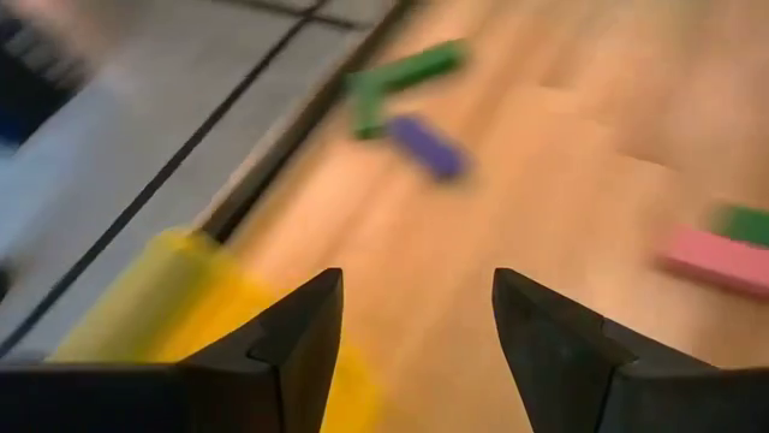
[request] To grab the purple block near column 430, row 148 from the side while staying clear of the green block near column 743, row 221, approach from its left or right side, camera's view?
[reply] Left
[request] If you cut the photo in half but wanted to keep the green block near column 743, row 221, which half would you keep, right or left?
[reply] Right
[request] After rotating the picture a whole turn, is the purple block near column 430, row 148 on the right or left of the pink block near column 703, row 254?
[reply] Left
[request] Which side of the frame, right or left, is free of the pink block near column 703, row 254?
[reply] Left
